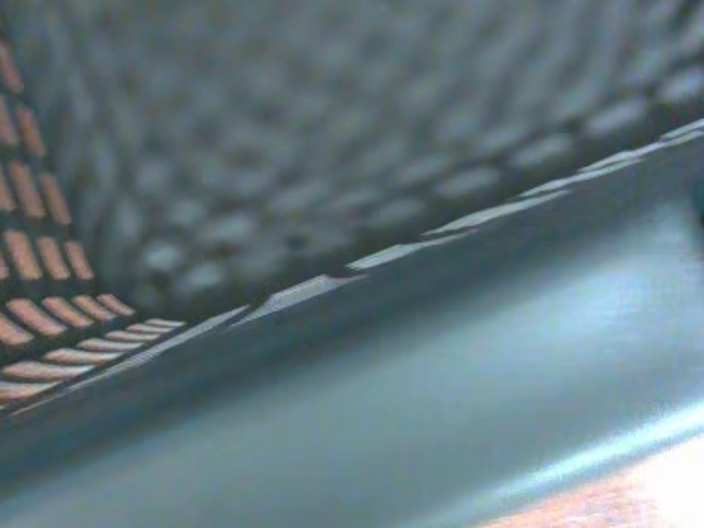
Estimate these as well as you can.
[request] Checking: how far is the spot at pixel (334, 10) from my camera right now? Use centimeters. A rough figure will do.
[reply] Around 31 cm
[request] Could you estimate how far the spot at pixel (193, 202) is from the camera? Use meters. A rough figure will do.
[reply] Around 0.29 m
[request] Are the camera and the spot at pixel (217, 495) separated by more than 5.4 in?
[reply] Nope
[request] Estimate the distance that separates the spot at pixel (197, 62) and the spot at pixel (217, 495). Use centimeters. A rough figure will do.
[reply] Around 27 cm
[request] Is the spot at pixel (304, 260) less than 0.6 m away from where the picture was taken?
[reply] Yep
